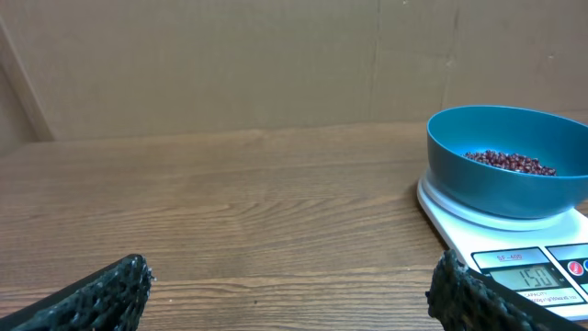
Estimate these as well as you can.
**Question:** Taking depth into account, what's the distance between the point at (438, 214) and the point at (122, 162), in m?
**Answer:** roughly 0.51 metres

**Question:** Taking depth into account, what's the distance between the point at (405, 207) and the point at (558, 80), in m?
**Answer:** roughly 0.49 metres

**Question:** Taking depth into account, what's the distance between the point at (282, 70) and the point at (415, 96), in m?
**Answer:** roughly 0.27 metres

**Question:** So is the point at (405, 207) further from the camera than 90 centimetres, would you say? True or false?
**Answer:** false

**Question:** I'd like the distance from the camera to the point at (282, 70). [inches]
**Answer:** Maybe 22 inches.

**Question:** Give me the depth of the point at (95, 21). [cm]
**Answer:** Approximately 51 centimetres.

